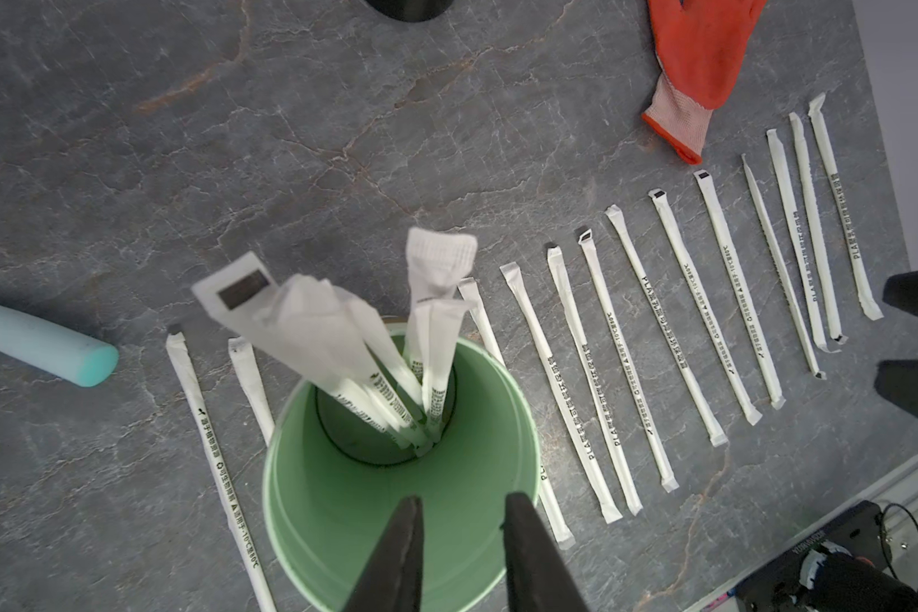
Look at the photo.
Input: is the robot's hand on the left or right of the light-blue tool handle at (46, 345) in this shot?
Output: right
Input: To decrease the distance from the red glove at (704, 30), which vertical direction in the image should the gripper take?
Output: up
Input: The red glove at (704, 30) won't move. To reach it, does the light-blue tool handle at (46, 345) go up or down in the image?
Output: up
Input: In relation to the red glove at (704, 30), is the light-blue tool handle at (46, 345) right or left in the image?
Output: left
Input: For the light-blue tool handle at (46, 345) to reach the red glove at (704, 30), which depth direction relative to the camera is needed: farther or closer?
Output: farther
